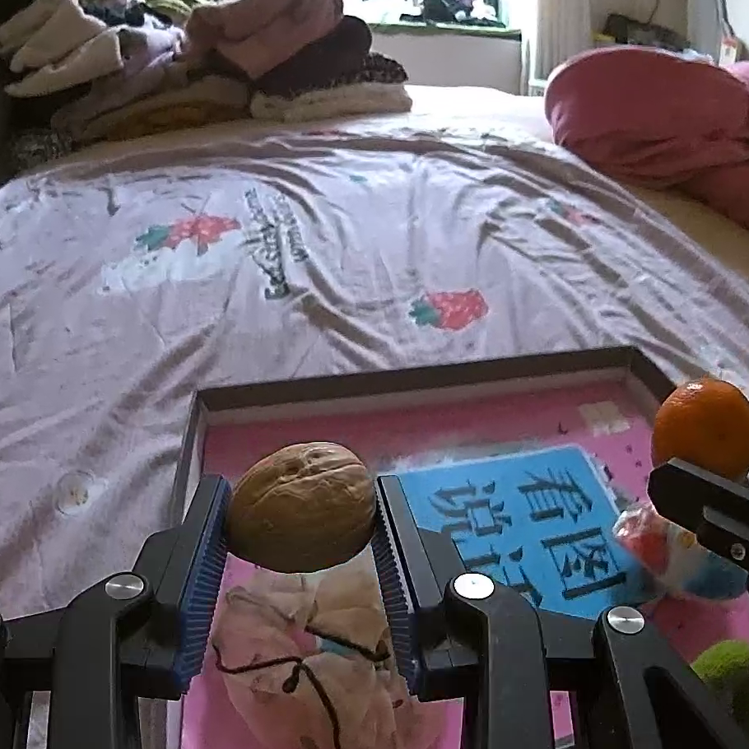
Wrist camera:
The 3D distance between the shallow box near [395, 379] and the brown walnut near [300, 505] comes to 8.5 inches.
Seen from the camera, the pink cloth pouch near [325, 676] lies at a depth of 5.5 inches.
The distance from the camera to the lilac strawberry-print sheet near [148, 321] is 15.8 inches.
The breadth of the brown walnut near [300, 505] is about 1.3 inches.
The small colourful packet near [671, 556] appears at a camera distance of 6.6 inches.
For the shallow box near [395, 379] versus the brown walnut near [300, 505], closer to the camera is the brown walnut.
